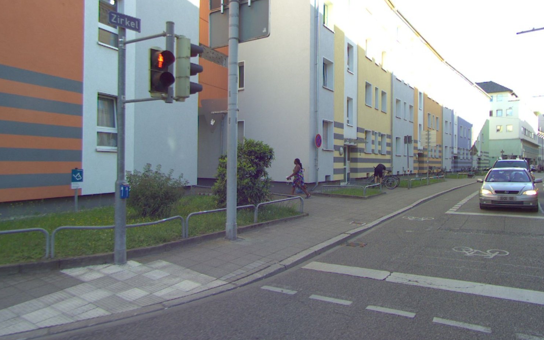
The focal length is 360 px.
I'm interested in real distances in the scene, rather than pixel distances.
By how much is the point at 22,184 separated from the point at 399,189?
15.2m

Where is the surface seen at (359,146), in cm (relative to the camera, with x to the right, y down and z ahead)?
(502, -134, 2076)

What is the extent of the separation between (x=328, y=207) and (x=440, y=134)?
107 feet

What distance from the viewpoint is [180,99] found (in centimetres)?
511

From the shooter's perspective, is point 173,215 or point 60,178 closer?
point 173,215

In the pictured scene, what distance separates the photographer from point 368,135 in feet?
73.6

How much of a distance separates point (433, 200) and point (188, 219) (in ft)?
36.7

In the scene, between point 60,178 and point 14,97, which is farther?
point 60,178

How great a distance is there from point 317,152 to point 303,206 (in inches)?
198

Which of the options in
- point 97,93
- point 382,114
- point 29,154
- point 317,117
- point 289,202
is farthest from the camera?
point 382,114

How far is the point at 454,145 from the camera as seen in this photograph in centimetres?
4445

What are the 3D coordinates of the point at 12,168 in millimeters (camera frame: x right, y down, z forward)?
(-5696, -38, 7891)

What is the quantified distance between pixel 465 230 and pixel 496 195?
4.85 metres

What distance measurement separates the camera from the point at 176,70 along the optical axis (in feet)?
16.5

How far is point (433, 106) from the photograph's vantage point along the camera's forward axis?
36.9 meters

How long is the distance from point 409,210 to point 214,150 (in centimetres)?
1003

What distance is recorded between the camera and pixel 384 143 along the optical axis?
25.2 m

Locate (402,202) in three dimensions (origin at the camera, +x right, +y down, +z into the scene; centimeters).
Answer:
(493, 117, 1372)

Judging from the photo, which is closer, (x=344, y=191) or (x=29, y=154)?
(x=29, y=154)

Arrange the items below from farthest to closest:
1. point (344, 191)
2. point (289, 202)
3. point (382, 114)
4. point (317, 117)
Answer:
point (382, 114) > point (317, 117) > point (344, 191) > point (289, 202)

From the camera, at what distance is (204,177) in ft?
62.3

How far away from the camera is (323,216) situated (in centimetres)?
1003

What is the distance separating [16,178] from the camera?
26.1ft
